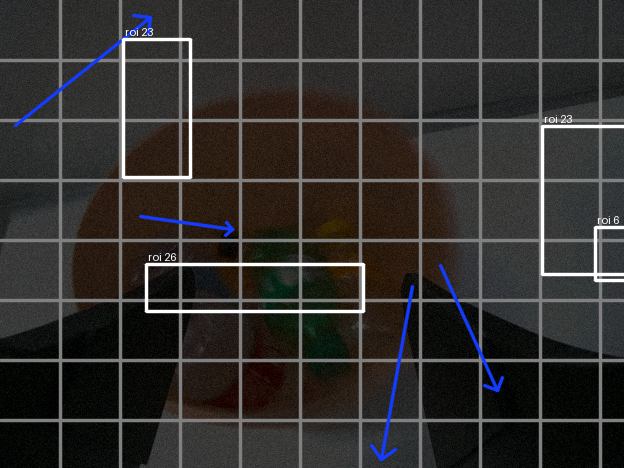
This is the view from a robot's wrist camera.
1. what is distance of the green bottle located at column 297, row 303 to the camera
Looks like 11.5 inches.
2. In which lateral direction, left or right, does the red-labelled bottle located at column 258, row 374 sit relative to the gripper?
Confirmed: left.
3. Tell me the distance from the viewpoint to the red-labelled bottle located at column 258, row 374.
The red-labelled bottle located at column 258, row 374 sits about 9.4 inches away.
